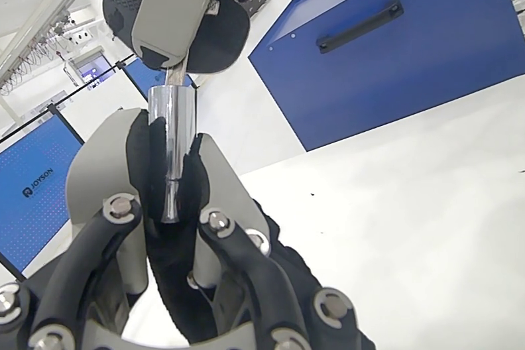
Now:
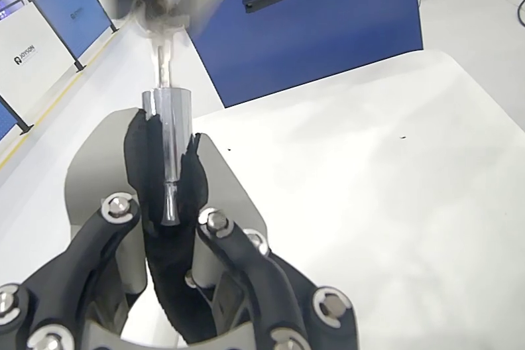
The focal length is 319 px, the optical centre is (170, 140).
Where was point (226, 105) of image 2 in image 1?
[307, 148]
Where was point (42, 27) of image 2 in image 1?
[130, 90]
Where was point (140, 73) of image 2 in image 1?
[221, 128]
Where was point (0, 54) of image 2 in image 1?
[94, 115]
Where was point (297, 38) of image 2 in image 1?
[382, 74]
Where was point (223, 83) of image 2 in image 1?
[303, 127]
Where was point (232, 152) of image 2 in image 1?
[316, 197]
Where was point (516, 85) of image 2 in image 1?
out of view
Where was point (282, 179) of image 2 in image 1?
[376, 226]
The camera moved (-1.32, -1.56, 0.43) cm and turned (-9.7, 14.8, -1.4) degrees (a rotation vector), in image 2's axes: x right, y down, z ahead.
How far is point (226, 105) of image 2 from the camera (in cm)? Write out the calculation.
In image 1: (307, 148)
Lens distortion: small
With the camera's turn undone = (307, 148) rotated by (9.7, -14.8, 1.4) degrees = (218, 97)
Disparity in x = 218 - 226 = -8 px, too small to triangulate
Depth by eye ≈ 76.0 cm
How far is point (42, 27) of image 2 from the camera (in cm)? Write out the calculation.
In image 1: (130, 90)
Lens distortion: small
With the camera's turn undone = (130, 90) rotated by (9.7, -14.8, 1.4) degrees = (39, 24)
Disparity in x = 39 - 42 = -3 px, too small to triangulate
Depth by eye ≈ 415.1 cm
